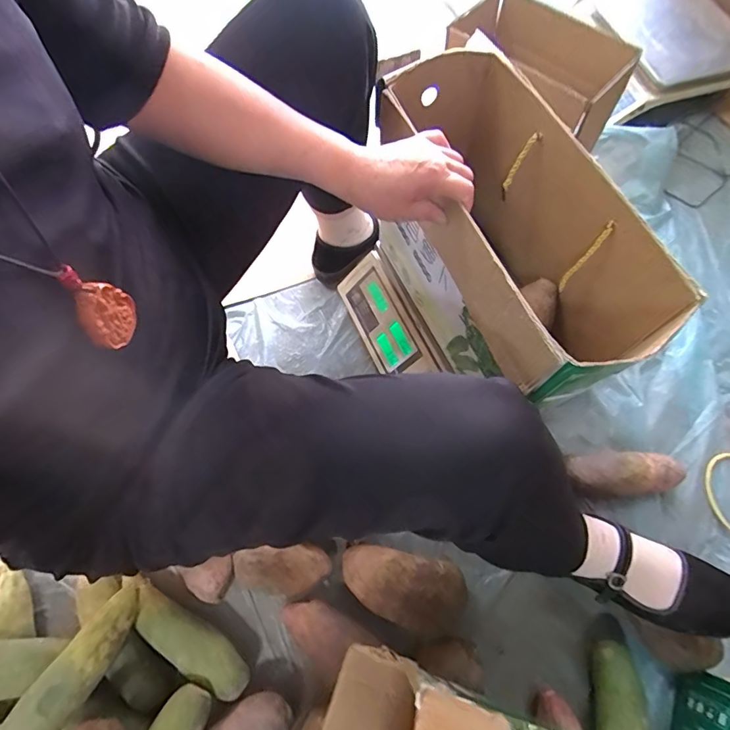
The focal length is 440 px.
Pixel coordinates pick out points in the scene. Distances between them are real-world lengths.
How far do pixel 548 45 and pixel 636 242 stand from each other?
1.910ft

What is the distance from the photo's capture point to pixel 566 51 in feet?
2.50

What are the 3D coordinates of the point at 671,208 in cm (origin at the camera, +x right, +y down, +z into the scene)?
(60.9, -31.1, 87.2)

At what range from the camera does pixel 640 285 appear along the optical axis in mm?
426

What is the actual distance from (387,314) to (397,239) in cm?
13.4

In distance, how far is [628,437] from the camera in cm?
67.9

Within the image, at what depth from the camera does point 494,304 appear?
417 mm

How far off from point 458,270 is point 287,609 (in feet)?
1.56

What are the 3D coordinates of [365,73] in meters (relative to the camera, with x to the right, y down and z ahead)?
(0.001, -0.292, 0.442)

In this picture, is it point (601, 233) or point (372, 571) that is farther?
point (372, 571)

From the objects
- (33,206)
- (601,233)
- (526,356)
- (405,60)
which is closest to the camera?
(33,206)

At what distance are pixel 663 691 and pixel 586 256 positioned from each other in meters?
0.57

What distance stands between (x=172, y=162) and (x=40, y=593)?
1.993 feet

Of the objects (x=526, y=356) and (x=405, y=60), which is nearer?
(x=526, y=356)

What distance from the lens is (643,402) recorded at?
27.25 inches

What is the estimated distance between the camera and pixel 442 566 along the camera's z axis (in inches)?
22.18

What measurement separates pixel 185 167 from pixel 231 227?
8.2cm

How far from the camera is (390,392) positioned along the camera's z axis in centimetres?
30.7

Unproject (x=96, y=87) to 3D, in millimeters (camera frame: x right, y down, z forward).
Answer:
(-180, -186, 295)

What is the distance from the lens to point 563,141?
17.55 inches

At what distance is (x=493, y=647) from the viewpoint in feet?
1.93

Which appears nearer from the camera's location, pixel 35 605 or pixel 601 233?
pixel 601 233

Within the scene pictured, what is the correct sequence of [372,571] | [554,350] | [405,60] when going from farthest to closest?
[372,571]
[405,60]
[554,350]
